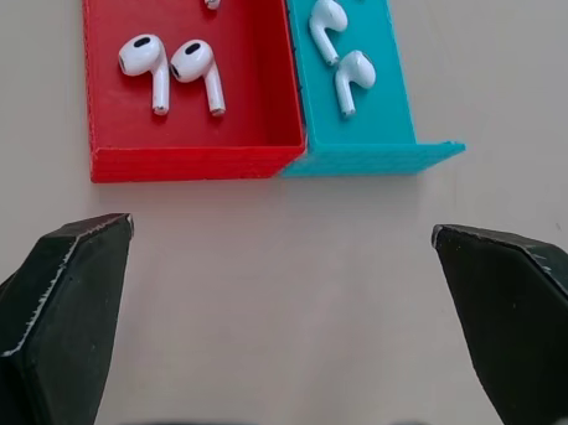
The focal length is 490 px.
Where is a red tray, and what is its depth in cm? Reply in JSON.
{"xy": [226, 150], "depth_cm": 16.5}
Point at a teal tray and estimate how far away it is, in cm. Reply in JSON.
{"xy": [383, 123], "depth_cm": 22.3}
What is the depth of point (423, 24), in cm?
25.0
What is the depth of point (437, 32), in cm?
25.2
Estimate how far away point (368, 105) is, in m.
0.222
